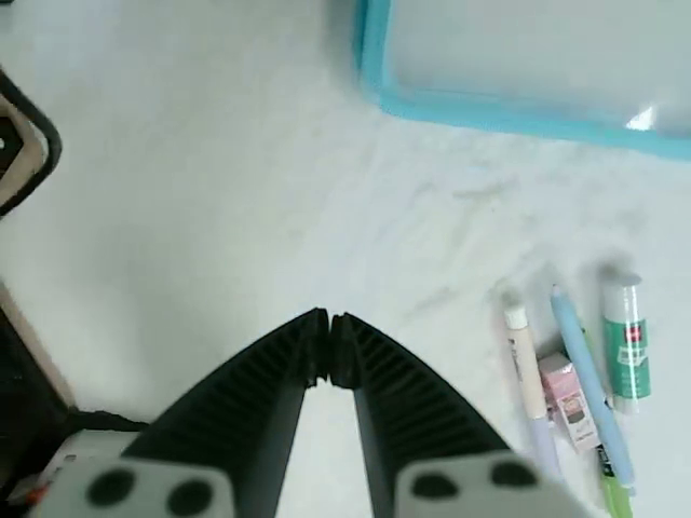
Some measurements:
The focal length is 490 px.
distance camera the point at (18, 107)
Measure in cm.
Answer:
21.7
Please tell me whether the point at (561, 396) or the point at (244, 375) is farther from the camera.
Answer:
point at (561, 396)
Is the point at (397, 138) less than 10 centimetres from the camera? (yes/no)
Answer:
No
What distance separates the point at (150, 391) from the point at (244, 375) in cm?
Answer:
18.1
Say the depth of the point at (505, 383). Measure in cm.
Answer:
27.6
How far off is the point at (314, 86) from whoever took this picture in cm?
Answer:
22.7
